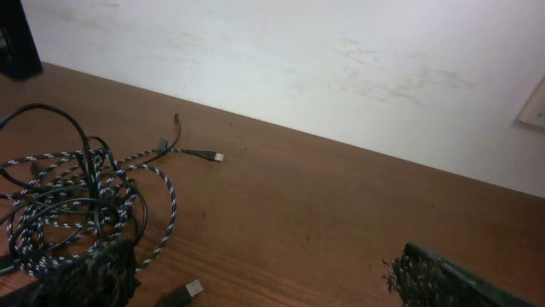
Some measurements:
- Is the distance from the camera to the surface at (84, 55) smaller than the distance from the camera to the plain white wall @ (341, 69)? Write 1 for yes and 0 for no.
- 0
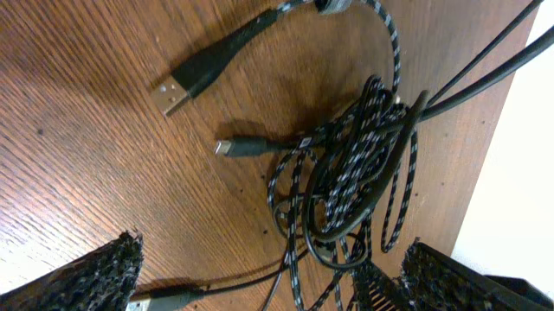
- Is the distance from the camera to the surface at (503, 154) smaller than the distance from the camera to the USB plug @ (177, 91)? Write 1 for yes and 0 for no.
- 0
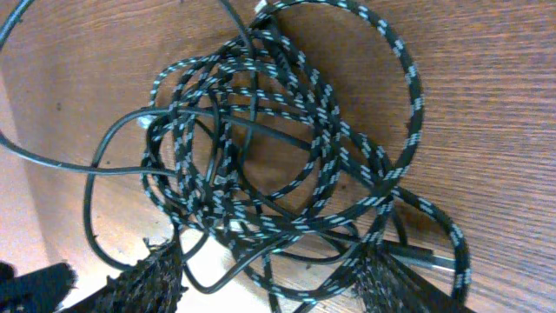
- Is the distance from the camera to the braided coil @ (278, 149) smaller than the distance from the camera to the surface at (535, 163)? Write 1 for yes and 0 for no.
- 0
